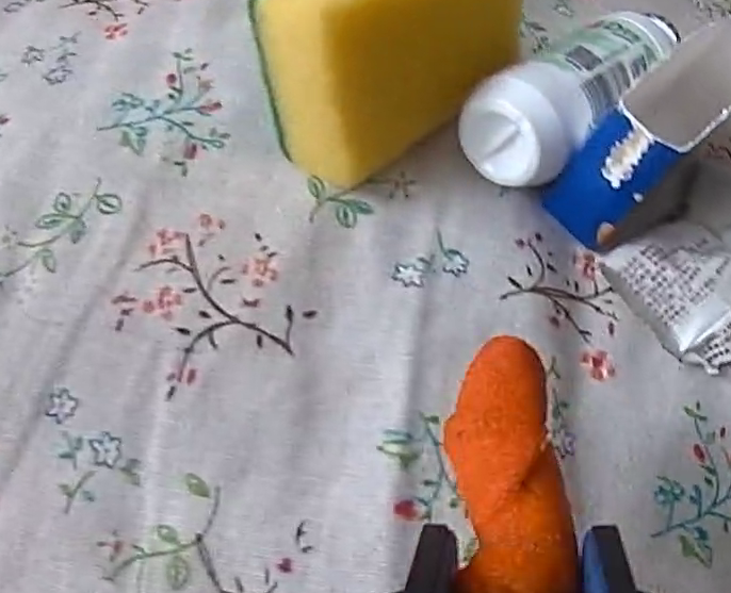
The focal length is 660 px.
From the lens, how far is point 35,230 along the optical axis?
7.26 inches

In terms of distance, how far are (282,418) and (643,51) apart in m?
0.170

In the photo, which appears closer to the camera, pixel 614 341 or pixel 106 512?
pixel 106 512

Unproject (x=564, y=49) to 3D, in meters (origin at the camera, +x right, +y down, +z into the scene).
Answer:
(0.060, -0.082, 0.196)

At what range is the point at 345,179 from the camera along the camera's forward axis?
19.0 centimetres

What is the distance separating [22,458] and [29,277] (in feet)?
0.175

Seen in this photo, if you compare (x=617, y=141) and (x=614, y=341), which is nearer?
(x=617, y=141)

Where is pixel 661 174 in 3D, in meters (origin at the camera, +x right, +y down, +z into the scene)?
(0.079, -0.036, 0.165)

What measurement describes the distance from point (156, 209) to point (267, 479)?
8.8 cm

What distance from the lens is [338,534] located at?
150 mm

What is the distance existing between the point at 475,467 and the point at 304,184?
116 mm

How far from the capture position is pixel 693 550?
159mm

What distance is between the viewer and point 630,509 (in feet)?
0.536

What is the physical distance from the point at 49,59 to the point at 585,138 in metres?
0.196

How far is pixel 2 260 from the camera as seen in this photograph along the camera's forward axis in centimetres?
17.9

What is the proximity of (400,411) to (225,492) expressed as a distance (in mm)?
49

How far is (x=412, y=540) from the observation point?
0.151 m

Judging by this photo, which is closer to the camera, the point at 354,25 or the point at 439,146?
the point at 354,25

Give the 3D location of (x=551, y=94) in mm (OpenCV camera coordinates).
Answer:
(51, -60, 180)

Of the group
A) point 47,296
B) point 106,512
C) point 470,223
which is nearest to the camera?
point 106,512

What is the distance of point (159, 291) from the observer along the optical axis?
178 mm

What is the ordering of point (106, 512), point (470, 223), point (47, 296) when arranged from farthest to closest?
1. point (470, 223)
2. point (47, 296)
3. point (106, 512)

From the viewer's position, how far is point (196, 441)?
0.522ft
